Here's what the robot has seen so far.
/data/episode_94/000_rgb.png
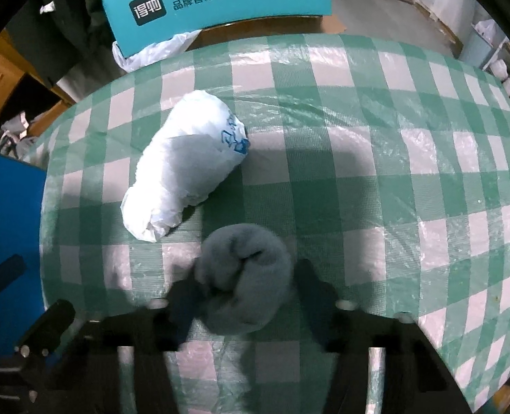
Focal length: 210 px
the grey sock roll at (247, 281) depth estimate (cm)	9
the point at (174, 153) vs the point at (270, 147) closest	point at (174, 153)
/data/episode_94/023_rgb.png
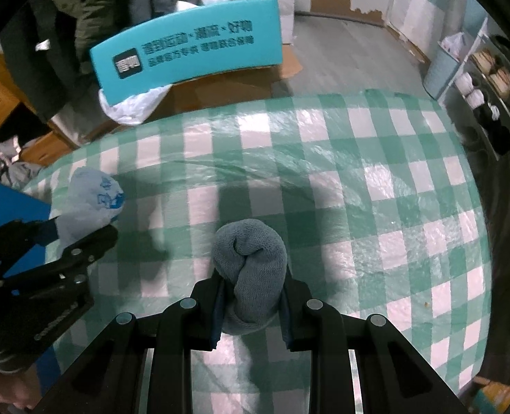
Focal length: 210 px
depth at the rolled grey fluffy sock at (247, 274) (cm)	9
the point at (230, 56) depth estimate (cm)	30
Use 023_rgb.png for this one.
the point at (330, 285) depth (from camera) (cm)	17
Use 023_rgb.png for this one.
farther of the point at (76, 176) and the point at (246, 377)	point at (246, 377)
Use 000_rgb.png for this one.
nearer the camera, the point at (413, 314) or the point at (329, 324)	point at (329, 324)
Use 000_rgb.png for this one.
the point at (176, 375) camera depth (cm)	11
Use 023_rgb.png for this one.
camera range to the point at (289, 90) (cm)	71
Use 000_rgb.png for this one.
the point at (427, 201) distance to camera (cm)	11
